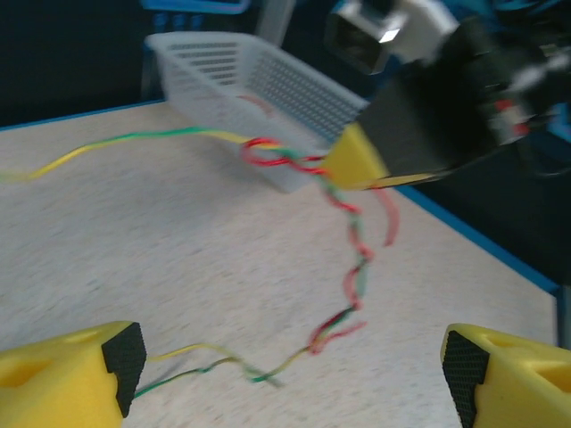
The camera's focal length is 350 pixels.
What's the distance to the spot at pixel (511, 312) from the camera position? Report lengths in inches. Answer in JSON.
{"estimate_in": 19.4}

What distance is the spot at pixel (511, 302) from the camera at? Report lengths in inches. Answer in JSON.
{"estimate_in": 20.1}

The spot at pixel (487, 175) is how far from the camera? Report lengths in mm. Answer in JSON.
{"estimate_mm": 612}

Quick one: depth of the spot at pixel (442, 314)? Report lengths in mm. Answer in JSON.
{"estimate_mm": 444}

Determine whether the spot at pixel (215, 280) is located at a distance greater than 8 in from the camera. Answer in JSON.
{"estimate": true}

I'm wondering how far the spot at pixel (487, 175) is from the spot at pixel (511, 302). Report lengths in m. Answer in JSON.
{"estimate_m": 0.226}

